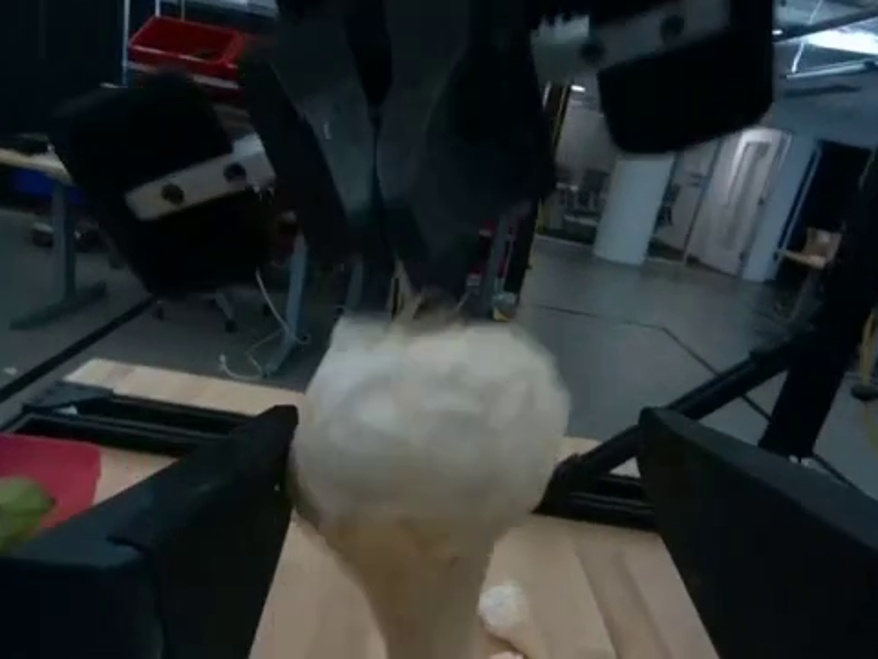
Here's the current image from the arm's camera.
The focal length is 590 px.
**If a person described the green fruit at [8, 504] as being to the left of the garlic bulb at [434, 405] here, did they make an error?
[1] yes
[2] no**
2

**Annotating this image, I draw a line starting at the green fruit at [8, 504] and ending at the gripper. Does it head right or left?
[1] left
[2] right**
2

**Which side of the photo, top or bottom, should a crop start from so that the garlic bulb disappears before the green fruit at [8, 504]?
[1] top
[2] bottom**
1

